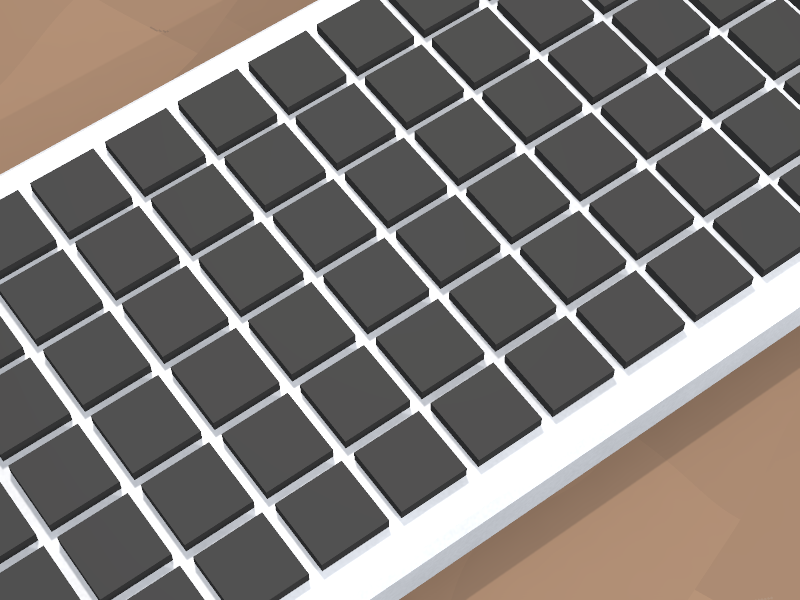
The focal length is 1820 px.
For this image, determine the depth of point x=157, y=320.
Looks like 378 millimetres.

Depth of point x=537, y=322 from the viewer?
I'd say 380 millimetres.

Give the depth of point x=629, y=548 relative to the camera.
Roughly 370 millimetres.

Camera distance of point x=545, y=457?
365 millimetres.

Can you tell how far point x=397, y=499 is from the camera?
Its depth is about 357 millimetres.

